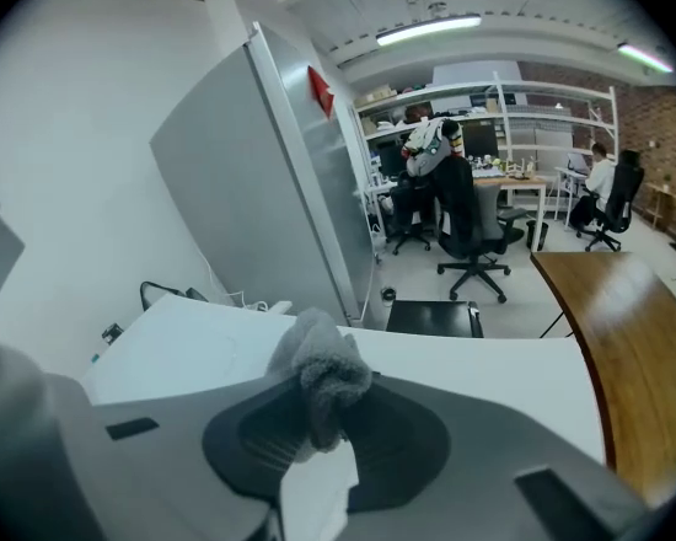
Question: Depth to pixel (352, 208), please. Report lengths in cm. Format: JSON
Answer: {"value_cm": 64.1}

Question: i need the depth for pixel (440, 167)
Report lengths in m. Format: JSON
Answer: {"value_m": 0.964}

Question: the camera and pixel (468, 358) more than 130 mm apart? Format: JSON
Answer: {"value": true}

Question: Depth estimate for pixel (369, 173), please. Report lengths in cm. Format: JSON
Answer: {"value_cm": 232.2}

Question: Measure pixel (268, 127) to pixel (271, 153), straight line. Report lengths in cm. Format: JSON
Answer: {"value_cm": 5.8}

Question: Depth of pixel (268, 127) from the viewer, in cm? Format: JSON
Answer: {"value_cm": 33.4}

